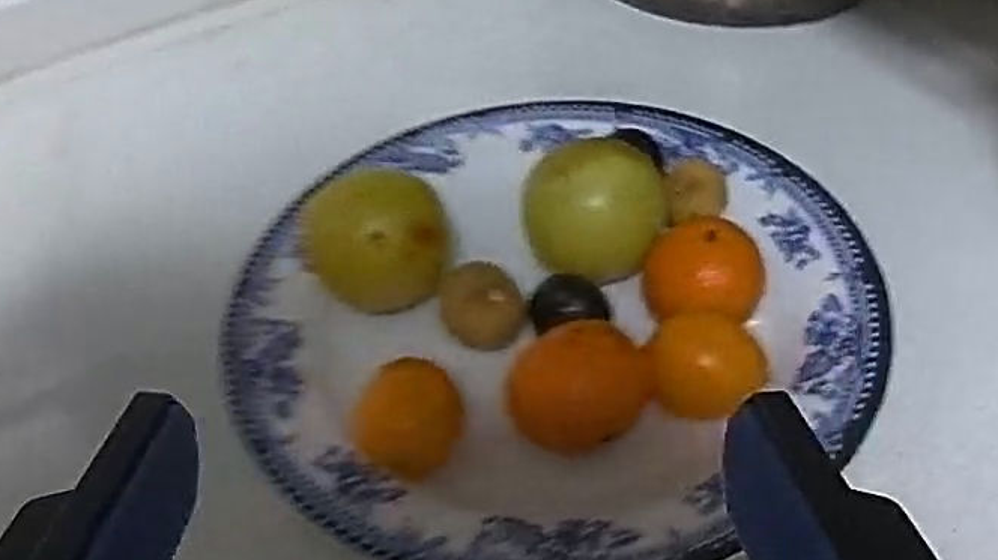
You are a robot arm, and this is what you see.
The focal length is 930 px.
I'm curious, is the orange at (576,391) wider than 5.9 cm? Nope
In image coordinates, must the orange at (576,391) move up or down to reach the blue-patterned plate at (508,512)? down
